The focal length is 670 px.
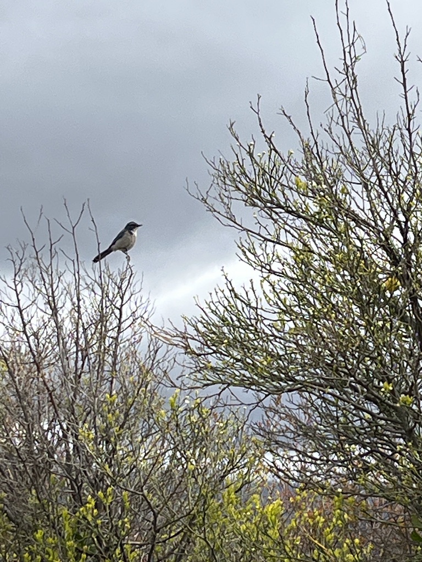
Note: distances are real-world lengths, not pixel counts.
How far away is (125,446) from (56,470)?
1116 millimetres

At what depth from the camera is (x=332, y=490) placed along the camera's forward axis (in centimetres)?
574

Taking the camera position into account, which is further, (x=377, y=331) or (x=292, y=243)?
(x=292, y=243)

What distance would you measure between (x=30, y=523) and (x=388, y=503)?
363cm

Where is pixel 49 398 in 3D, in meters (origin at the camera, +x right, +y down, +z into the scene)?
(-1.86, 1.36, 7.67)

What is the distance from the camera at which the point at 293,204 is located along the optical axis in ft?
22.0

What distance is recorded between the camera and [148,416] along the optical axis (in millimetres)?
6918

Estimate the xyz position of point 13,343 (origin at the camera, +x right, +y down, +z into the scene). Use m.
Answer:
(-2.62, 0.83, 8.84)

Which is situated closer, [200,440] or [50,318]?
[200,440]

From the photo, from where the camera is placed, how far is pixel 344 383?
5.71 metres

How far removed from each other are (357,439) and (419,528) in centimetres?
88

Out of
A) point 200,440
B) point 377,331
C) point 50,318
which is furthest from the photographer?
point 50,318

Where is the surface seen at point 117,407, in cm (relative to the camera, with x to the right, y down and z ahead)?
(-101, 137, 721)

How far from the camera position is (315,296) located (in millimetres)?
5930

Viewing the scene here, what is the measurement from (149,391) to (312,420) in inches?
82.3

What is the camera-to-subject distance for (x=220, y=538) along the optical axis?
5625mm

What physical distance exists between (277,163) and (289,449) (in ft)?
9.30

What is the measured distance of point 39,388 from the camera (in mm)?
7609

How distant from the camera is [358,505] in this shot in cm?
541

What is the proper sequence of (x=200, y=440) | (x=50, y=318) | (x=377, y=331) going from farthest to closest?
(x=50, y=318) → (x=200, y=440) → (x=377, y=331)

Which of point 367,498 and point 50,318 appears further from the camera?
point 50,318

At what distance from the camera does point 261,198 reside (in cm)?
688

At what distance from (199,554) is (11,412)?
265 cm
